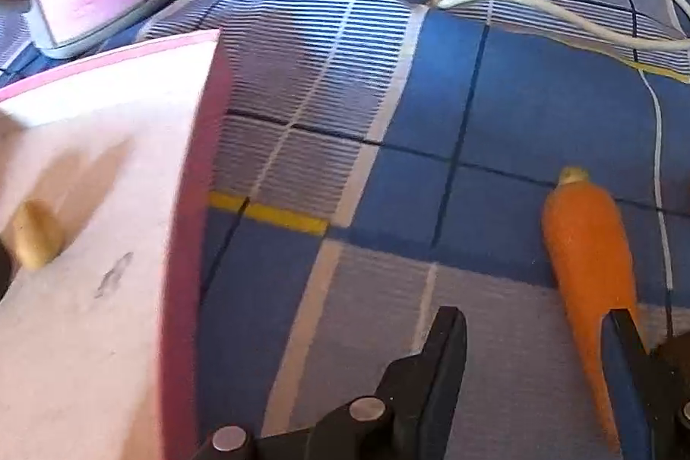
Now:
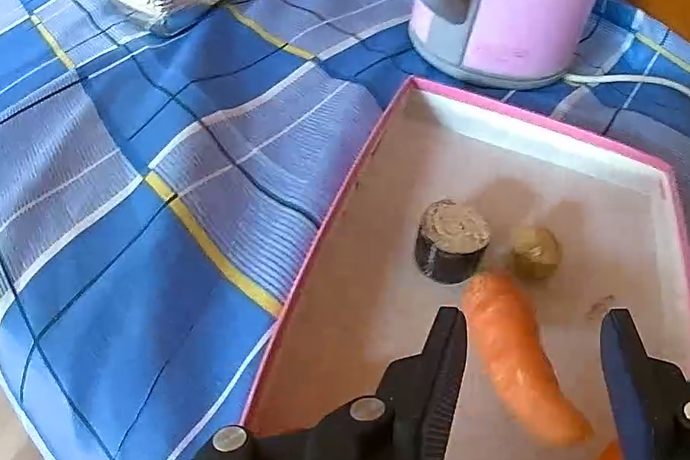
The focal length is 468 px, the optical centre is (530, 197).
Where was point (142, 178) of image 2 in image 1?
out of view
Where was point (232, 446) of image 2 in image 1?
on the gripper
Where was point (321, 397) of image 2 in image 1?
out of view
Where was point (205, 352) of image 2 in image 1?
out of view
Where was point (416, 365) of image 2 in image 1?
on the gripper
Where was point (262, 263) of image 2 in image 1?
out of view
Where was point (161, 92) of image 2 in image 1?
out of view
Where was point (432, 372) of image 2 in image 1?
on the gripper
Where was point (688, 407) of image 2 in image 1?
on the gripper
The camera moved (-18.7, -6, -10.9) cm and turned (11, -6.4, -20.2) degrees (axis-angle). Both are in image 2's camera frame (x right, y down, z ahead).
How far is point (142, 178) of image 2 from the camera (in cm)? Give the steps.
In image 1: out of view, so can't triangulate
Estimated depth ≈ 19.1 cm
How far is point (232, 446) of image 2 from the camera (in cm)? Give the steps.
In image 1: it moves with the camera, so can't triangulate
Estimated depth ≈ 6.0 cm
